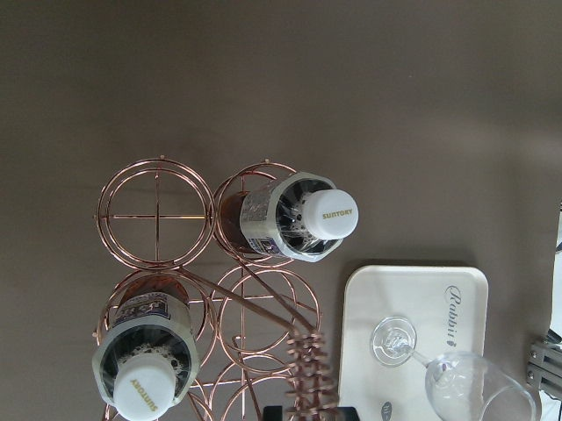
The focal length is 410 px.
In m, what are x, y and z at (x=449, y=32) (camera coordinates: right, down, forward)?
(0.224, -0.241, 0.546)

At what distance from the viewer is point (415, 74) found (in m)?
0.535

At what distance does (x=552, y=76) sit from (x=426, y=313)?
0.397 metres

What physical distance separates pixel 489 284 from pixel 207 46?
0.497 metres

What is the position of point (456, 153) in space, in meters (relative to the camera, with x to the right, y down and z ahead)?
(0.240, -0.081, 0.561)

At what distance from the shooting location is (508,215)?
59.1 cm

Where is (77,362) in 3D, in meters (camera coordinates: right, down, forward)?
(-0.219, 0.161, 0.438)

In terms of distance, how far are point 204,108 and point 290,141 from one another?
0.108 m

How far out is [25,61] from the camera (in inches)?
16.01

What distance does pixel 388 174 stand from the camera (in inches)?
20.97

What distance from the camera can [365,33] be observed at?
511 millimetres

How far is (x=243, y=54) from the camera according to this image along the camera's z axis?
470 mm

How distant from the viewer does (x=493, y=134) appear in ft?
1.892

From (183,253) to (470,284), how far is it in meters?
0.400

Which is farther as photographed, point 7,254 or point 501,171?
point 501,171

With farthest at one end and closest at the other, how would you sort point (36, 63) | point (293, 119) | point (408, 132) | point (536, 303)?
point (536, 303) → point (408, 132) → point (293, 119) → point (36, 63)

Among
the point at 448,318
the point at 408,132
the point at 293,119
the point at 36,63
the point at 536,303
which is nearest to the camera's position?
the point at 36,63

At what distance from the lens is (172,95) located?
1.475ft

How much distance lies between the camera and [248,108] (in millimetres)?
475

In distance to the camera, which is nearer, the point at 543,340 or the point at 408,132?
the point at 408,132

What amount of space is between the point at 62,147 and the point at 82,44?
0.109 m

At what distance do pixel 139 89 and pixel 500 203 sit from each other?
505 mm
